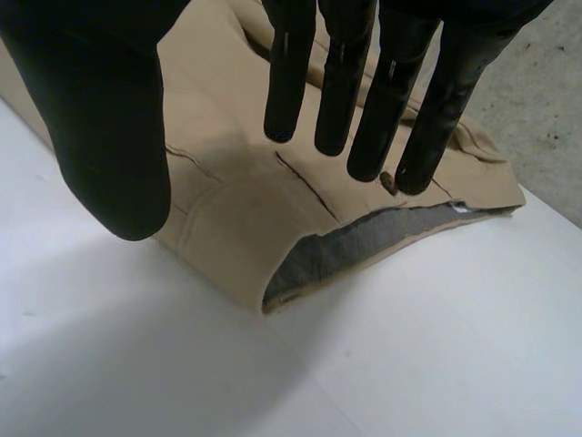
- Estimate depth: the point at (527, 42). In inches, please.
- Roughly 19.7 inches.
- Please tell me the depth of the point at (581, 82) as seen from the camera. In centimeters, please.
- Maybe 47.5 centimeters.
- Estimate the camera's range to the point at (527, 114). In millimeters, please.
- It's roughly 519 millimeters from the lens.
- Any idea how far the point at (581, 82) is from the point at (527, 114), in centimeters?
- Just about 6.8 centimeters.
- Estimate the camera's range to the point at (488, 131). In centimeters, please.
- It's 55.5 centimeters away.
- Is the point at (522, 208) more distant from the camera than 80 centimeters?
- No
